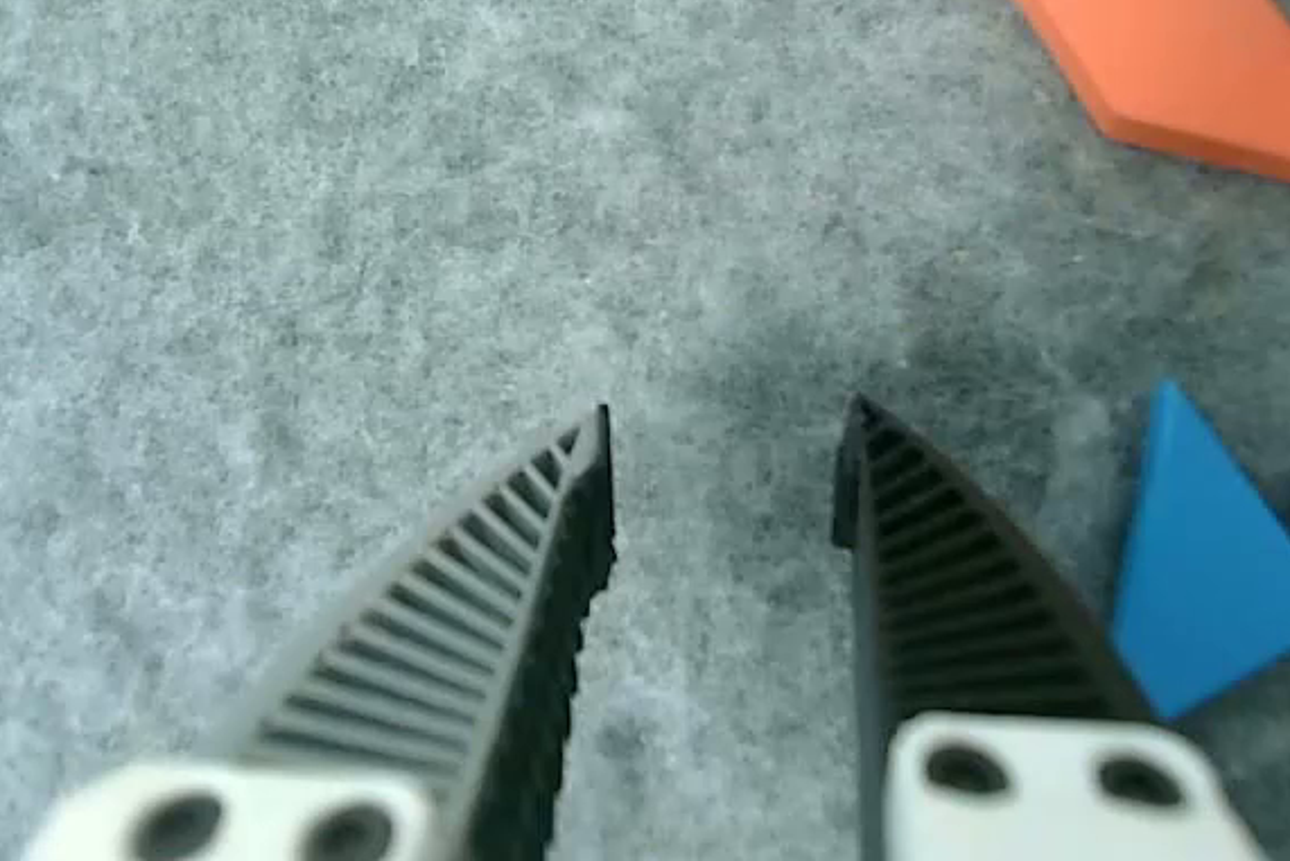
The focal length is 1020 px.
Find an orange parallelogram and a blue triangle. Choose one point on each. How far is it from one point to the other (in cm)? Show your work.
Orange parallelogram: at (1175, 48), depth ~ 13.4 cm
Blue triangle: at (1221, 595), depth ~ 12.6 cm
Offset in the image plane ~ 6.9 cm
Depth offset = 13.4 - 12.6 = 0.8 cm
Total distance = sqrt(offset in the image plane**2 + depth offset**2) = sqrt(6.9**2 + 0.8**2) = 6.9 cm
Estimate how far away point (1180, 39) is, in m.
0.14
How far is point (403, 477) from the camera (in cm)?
16.2
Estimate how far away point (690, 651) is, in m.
0.15
